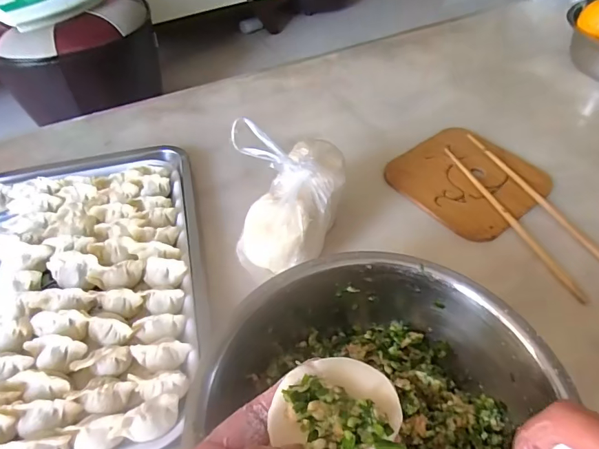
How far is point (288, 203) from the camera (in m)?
0.354
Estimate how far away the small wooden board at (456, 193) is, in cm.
51.6
